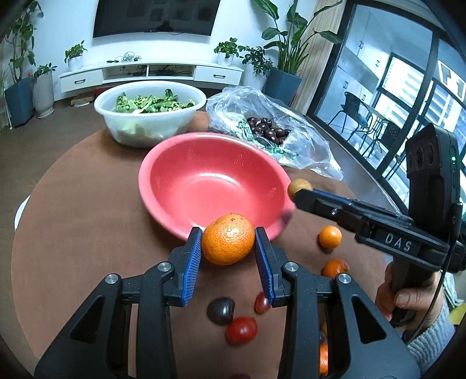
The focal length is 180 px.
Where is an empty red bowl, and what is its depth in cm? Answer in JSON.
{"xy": [186, 163], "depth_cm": 27.5}
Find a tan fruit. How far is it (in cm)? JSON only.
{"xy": [299, 185], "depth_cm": 15.8}
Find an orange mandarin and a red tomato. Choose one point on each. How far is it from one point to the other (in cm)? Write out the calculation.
Orange mandarin: pixel (227, 239), depth ≈ 10.7 cm
Red tomato: pixel (241, 330), depth ≈ 12.3 cm
Difference in the image plane ≈ 9.6 cm
Depth difference = 12.3 − 10.7 = 1.6 cm
Total distance = √(difference in the image plane² + depth difference²) = √(9.6² + 1.6²) = 9.7 cm
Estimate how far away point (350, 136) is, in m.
2.373
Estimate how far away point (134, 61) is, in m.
1.303
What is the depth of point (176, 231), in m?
0.151
